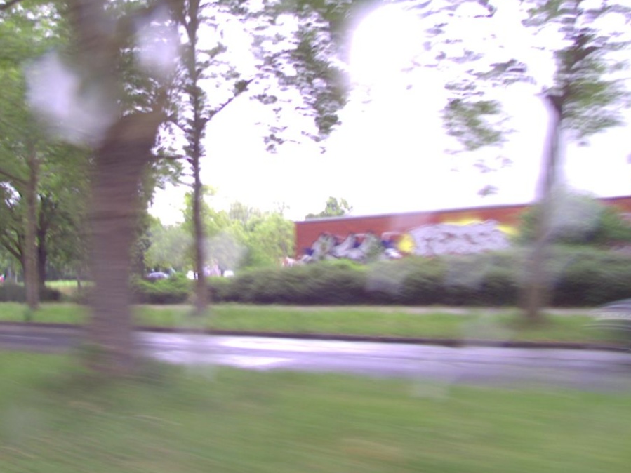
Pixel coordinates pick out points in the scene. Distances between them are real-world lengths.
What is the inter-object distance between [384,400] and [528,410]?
1.49 m

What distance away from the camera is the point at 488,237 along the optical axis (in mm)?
32266

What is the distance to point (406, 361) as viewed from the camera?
15.3 meters

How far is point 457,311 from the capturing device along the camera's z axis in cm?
2519

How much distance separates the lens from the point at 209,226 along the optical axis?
201ft

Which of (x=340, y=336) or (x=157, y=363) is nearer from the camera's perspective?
(x=157, y=363)

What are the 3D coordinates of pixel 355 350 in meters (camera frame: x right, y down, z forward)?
(0.95, 2.72, 17.31)

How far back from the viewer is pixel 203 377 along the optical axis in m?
9.08

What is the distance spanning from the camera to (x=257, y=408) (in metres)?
7.26

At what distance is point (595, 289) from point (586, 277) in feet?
1.82

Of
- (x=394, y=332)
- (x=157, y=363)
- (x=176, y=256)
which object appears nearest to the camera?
(x=157, y=363)

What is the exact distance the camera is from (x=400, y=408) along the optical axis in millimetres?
7216

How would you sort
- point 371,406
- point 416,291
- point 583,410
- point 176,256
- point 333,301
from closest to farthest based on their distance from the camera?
point 583,410, point 371,406, point 416,291, point 333,301, point 176,256

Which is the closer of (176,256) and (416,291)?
(416,291)

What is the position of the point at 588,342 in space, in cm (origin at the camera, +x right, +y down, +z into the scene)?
(592, 231, 1648)

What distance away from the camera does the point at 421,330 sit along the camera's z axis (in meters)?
20.3

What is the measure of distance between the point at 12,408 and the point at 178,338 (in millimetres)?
13417

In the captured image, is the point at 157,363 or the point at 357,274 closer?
the point at 157,363

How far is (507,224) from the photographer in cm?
3191

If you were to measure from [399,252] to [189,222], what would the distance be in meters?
34.1

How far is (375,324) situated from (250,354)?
547 centimetres

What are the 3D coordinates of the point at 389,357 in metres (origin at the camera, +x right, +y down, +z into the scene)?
(1.67, 2.74, 16.53)

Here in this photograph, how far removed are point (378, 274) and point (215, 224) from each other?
35.7 metres
